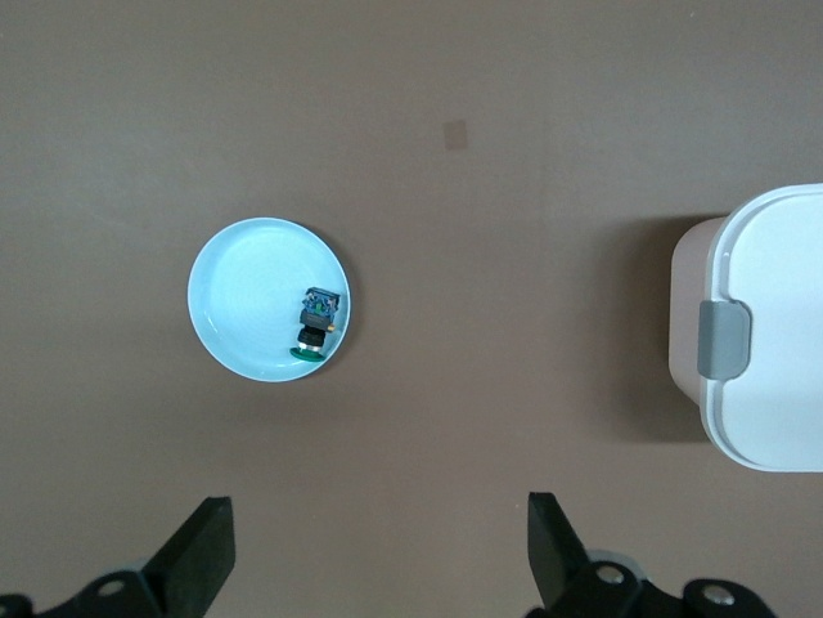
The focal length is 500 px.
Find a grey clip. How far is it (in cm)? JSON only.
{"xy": [724, 341], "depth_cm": 39.7}
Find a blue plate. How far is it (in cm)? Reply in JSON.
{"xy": [238, 289], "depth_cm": 57.1}
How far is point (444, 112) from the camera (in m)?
0.529
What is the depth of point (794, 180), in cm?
52.1
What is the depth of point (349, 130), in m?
0.537
